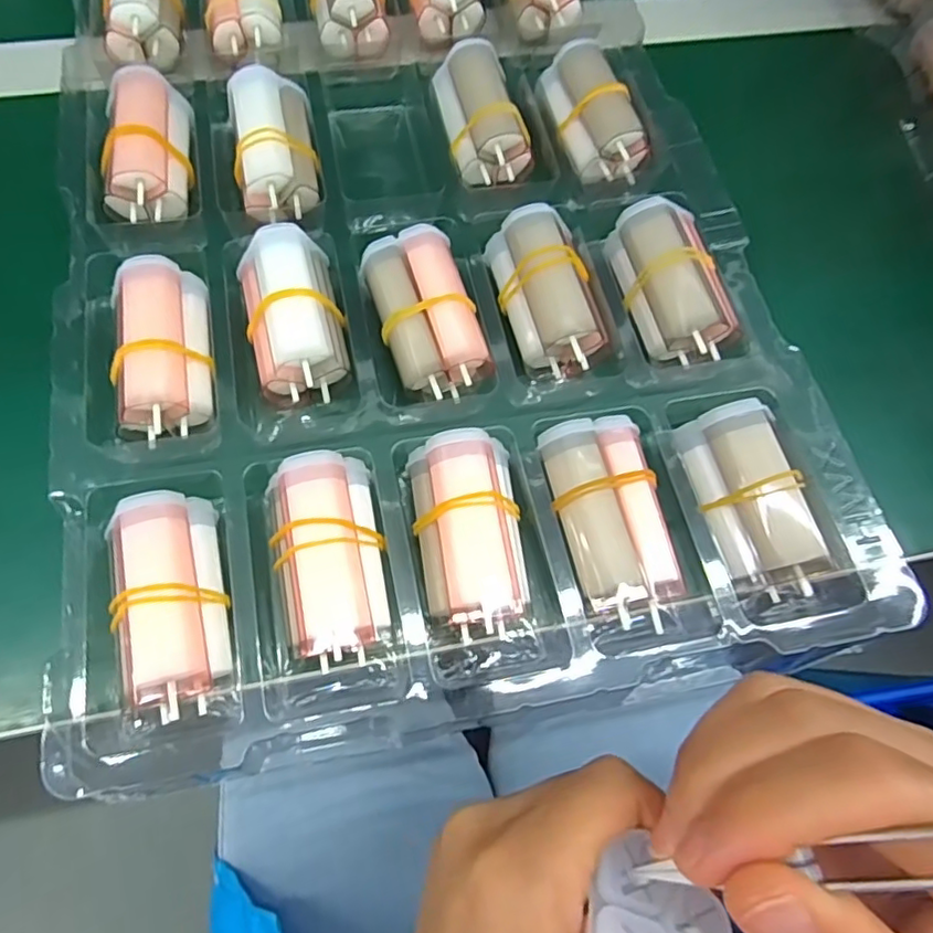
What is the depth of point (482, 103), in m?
0.277
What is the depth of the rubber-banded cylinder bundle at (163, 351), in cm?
23.4
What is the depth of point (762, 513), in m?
0.210
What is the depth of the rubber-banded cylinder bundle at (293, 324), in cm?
24.4
